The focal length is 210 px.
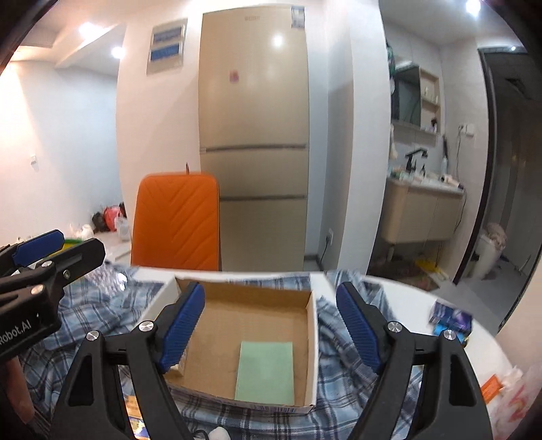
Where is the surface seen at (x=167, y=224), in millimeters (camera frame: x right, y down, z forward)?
(-324, -11, 600)

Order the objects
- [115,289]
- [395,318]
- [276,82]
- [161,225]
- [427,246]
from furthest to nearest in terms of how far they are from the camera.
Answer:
[427,246]
[276,82]
[161,225]
[115,289]
[395,318]

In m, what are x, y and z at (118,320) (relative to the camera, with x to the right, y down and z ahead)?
(-0.257, 0.155, 0.255)

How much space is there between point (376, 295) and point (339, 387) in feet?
0.577

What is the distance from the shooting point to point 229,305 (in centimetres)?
32.2

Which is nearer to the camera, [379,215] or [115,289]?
[115,289]

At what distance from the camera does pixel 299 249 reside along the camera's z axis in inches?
43.88

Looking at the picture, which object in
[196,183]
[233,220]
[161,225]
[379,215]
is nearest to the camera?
[196,183]

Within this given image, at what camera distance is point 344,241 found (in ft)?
3.898

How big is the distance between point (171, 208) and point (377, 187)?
1.031 m

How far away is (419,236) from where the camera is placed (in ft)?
3.905

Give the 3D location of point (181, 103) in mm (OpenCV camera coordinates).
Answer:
(-633, -890, 1185)

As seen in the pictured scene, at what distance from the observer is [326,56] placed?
1087 millimetres

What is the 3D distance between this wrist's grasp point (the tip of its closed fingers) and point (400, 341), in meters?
0.085

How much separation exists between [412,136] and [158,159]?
202.7 centimetres

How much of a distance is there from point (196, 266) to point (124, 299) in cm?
28.2

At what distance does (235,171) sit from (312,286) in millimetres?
706

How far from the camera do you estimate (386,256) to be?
5.530 feet

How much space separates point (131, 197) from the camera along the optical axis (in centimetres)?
145.2

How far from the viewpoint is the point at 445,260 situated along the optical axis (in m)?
1.388

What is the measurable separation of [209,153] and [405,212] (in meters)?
1.167

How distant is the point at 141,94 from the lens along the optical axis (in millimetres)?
1114

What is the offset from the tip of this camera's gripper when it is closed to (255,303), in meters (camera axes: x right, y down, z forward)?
(-0.025, 0.085, 0.193)

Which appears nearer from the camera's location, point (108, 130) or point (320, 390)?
point (320, 390)

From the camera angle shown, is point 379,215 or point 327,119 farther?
point 327,119

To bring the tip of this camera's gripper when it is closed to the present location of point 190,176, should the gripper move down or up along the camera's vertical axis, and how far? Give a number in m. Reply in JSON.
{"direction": "up", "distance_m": 0.188}

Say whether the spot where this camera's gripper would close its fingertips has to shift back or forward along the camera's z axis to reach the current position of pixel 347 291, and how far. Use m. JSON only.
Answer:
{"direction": "back", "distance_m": 0.031}
